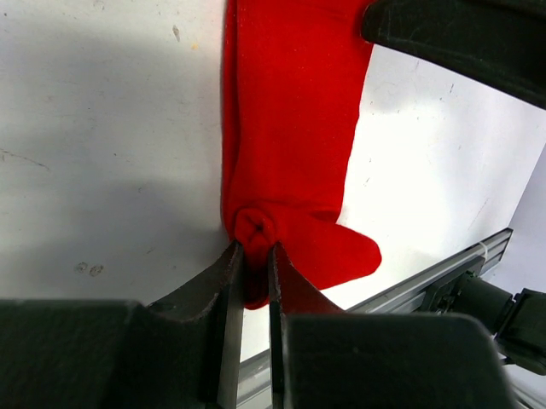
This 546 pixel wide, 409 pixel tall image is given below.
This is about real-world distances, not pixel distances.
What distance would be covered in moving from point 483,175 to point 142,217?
39.6 centimetres

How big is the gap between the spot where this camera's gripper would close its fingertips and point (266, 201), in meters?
0.021

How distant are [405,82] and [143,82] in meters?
0.163

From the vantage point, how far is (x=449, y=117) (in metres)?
0.264

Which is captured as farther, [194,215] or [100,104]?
[194,215]

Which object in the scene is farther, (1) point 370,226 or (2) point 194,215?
(1) point 370,226

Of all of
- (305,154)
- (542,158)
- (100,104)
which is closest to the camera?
(100,104)

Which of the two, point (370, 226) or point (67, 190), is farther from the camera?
point (370, 226)

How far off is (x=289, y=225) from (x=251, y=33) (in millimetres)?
84

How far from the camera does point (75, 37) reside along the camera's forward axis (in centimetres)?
8.9

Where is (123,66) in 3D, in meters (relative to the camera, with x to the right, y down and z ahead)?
(-0.044, -0.042, 0.099)

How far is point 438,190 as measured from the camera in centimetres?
30.8

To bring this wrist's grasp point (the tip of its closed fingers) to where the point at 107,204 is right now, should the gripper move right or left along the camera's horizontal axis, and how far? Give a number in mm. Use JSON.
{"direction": "left", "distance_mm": 49}

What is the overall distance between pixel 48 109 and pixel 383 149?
185 mm

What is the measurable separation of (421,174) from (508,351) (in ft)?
0.899

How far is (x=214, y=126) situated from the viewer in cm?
12.7

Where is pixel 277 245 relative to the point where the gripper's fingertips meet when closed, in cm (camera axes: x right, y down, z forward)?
(0.8, -0.2, -1.6)

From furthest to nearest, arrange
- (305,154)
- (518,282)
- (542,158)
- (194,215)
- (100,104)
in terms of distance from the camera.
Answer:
1. (518,282)
2. (542,158)
3. (305,154)
4. (194,215)
5. (100,104)

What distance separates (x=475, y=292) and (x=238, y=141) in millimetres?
426

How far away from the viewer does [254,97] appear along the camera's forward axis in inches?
5.22

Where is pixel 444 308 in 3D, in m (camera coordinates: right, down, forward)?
(0.219, 0.129, 0.420)

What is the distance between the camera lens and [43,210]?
0.099 m

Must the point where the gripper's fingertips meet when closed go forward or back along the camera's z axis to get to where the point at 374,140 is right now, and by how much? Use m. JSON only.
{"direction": "forward", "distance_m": 0.058}

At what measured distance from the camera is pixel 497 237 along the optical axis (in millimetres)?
585

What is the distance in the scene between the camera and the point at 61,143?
0.315 feet

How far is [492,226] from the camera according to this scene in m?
0.523

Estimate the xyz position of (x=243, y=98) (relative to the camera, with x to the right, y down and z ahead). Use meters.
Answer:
(-0.011, -0.042, 0.129)
